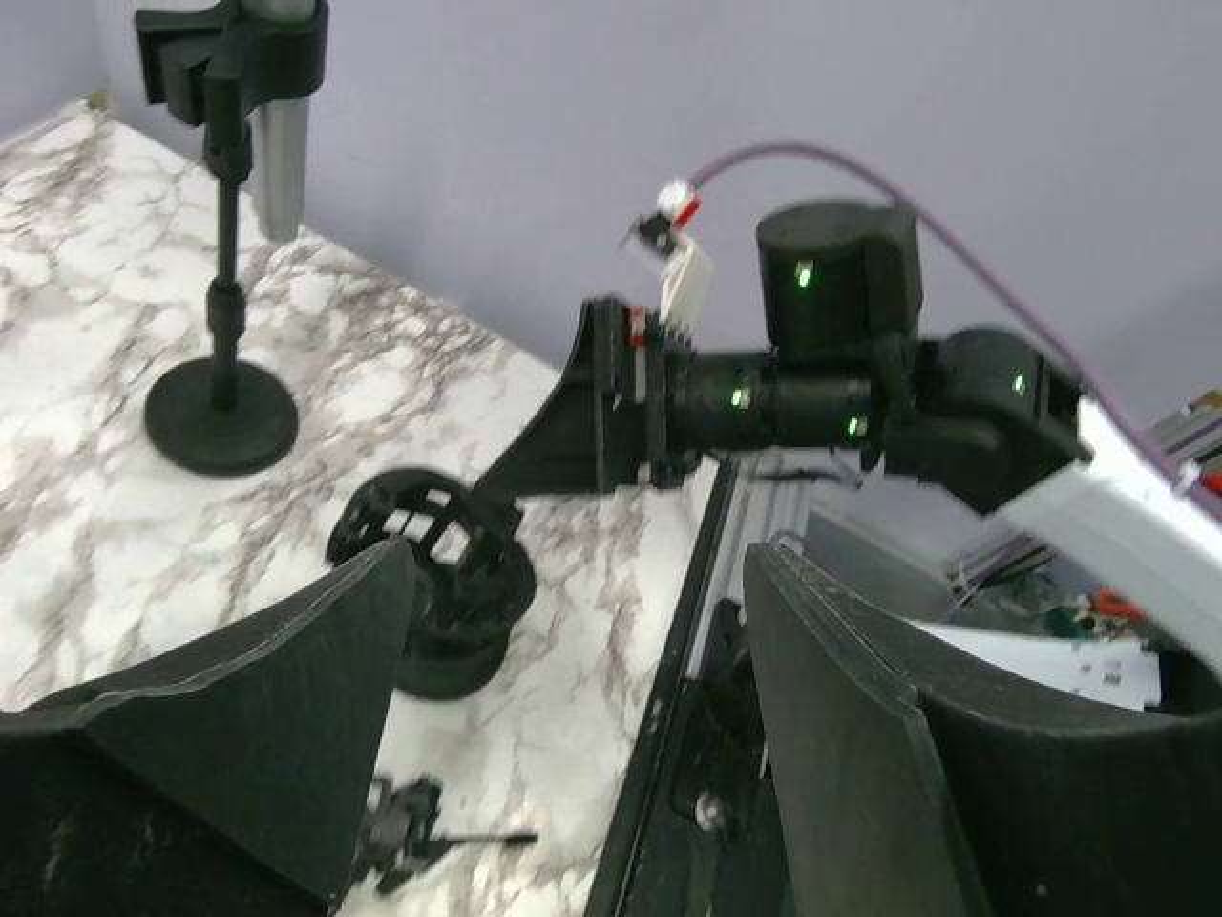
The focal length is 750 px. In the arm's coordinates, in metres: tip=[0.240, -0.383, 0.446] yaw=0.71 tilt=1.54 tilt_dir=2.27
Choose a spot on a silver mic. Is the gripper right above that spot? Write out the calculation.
Silver mic: pixel (281, 123)
Going straight down, the gripper lands at: (333, 891)
Offset right in the image: about -0.135 m
Offset up in the image: about 0.326 m
Image right, in the arm's axes = (cos(yaw), sin(yaw)) = (cos(0.71), sin(0.71)) = (0.758, 0.652)
Image up, in the arm's axes = (-sin(yaw), cos(yaw)) = (-0.652, 0.758)
Move = offset right * image right + offset up * image up = -0.135 * (0.758, 0.652) + 0.326 * (-0.652, 0.758) = (-0.315, 0.159) m
Target = tip + move = (0.240, -0.383) + (-0.315, 0.159) = (-0.075, -0.224) m
Distance to move = sqrt((-0.315)^2 + 0.159^2) = 0.353 m
Lined up (within 0.02 m)? 0.353 >= 0.02, so no
